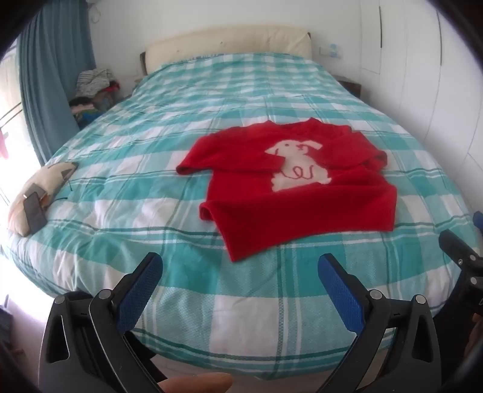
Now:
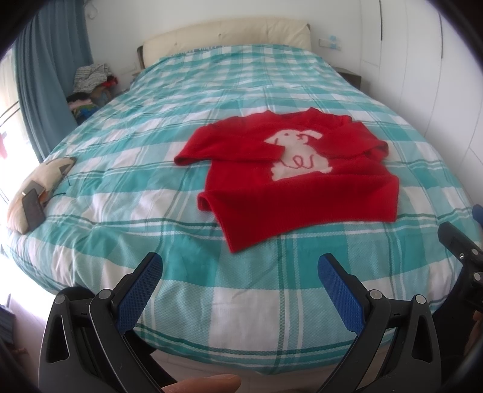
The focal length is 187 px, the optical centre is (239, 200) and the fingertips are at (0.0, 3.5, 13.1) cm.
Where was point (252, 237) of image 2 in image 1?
[253, 246]
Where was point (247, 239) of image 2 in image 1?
[248, 249]
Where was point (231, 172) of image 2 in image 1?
[231, 182]
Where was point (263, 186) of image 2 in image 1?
[263, 196]
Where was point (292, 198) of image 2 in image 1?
[292, 209]
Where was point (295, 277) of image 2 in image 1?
[294, 285]
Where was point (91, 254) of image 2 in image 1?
[93, 260]
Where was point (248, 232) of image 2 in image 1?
[248, 241]
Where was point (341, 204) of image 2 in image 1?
[339, 215]
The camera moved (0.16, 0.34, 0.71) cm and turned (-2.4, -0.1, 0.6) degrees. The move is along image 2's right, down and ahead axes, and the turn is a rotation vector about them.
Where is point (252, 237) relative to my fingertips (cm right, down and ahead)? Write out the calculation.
In image 1: (253, 246)
Lens distortion: small
Without the rotation = (253, 246) rotated by (2.4, 0.1, -0.6) degrees = (254, 238)
Parallax in x = 254 − 252 = 2 px, too small to triangulate
Depth ≈ 24.0 cm
Right of the camera = (x − centre x) × depth ÷ focal length = (252 − 239) × 24.0 ÷ 187 = 1.7 cm
Down from the camera = (y − centre y) × depth ÷ focal length = (237 − 200) × 24.0 ÷ 187 = 4.7 cm
Offset = (right, down, depth) − fingertips = (1.7, 4.7, 24.0) − (0.0, 3.5, 13.1) = (1.7, 1.2, 10.9) cm
Is that point where the fingertips would close? no
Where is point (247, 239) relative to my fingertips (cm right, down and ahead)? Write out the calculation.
In image 1: (248, 249)
Lens distortion: small
Without the rotation = (248, 249) rotated by (2.4, 0.1, -0.6) degrees = (249, 241)
Parallax in x = 249 − 247 = 2 px, too small to triangulate
Depth ≈ 23.8 cm
Right of the camera = (x − centre x) × depth ÷ focal length = (247 − 239) × 23.8 ÷ 187 = 1.0 cm
Down from the camera = (y − centre y) × depth ÷ focal length = (239 − 200) × 23.8 ÷ 187 = 5.0 cm
Offset = (right, down, depth) − fingertips = (1.0, 5.0, 23.8) − (0.0, 3.5, 13.1) = (1.0, 1.5, 10.7) cm
Is that point where the fingertips would close? no
